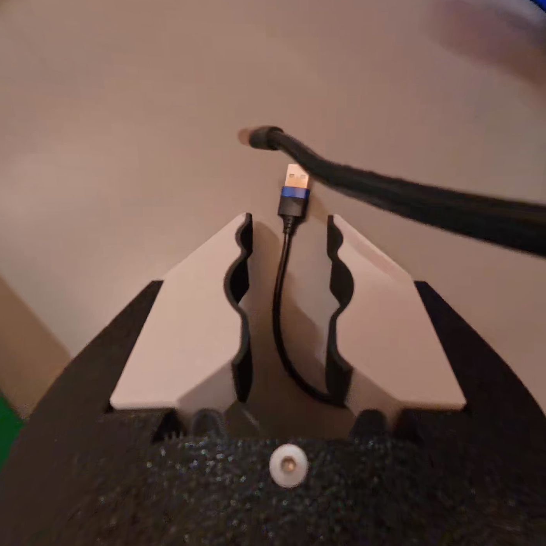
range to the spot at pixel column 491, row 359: 70mm.
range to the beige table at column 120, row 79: 176mm.
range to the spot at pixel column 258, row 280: 159mm.
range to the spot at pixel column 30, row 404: 155mm.
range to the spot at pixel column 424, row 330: 78mm.
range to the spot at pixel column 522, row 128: 165mm.
